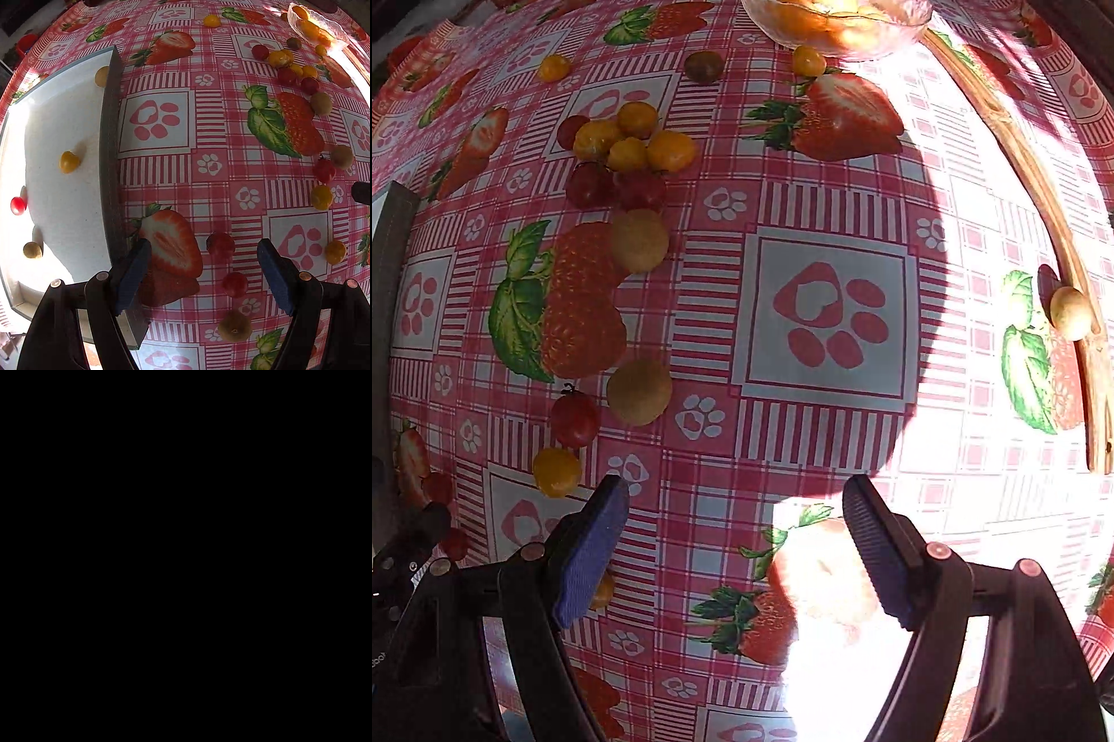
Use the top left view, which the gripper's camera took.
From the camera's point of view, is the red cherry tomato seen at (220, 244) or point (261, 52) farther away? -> point (261, 52)
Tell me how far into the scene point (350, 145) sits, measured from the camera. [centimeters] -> 13.0 centimeters
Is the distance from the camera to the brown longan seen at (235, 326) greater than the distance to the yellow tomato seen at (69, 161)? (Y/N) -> N
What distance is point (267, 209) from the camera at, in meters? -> 0.129 meters
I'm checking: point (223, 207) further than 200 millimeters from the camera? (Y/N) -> N
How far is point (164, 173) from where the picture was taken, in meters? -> 0.142 meters
